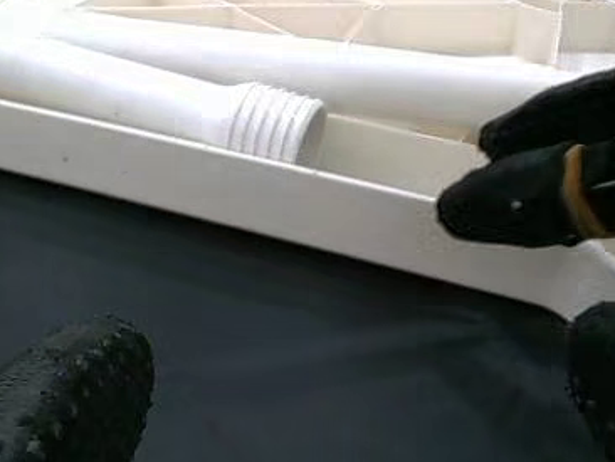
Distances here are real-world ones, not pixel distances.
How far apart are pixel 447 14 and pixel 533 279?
25.0 cm

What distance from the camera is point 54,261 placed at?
262 millimetres

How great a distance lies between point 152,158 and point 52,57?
70 mm

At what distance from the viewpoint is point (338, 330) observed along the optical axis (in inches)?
9.65

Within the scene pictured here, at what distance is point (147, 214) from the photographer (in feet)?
0.952

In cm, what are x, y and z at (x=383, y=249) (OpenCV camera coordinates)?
(2.8, 0.7, 25.3)

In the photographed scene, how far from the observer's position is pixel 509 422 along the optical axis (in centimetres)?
21.8

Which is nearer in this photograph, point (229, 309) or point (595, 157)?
point (595, 157)

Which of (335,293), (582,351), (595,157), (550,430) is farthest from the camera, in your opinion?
(335,293)

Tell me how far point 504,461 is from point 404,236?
0.276 feet

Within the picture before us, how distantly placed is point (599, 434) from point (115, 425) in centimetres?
6.5

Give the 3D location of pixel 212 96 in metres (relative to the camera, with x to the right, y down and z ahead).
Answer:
(-0.038, -0.053, 0.277)

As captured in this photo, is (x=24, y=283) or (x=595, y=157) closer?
(x=595, y=157)

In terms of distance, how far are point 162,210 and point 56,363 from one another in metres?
0.218

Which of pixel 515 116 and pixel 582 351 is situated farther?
pixel 515 116

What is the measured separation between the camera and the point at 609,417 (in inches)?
3.45

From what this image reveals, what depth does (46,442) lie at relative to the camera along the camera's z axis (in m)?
0.067

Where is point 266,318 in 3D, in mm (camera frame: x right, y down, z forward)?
(-15, 32, 247)

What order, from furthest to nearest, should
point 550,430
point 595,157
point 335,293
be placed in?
point 335,293, point 550,430, point 595,157

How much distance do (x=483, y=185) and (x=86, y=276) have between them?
0.149 meters

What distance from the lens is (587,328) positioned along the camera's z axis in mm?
95

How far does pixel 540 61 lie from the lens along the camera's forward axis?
1.425 ft

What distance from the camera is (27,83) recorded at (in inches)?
11.48
